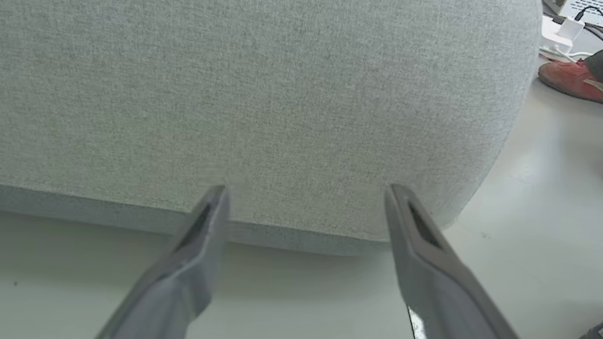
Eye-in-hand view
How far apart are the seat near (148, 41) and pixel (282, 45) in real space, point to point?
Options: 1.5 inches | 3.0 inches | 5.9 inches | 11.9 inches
3.0 inches
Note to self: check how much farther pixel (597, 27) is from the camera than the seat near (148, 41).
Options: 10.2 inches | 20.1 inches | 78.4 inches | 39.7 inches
39.7 inches
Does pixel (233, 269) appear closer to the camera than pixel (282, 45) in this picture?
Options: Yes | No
No
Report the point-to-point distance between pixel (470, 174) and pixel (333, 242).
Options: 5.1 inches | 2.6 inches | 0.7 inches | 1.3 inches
5.1 inches
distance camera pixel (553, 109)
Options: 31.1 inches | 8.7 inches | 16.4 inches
31.1 inches
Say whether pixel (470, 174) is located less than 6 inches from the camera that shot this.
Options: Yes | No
No
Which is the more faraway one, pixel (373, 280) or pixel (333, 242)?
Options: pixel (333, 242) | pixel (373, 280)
pixel (373, 280)
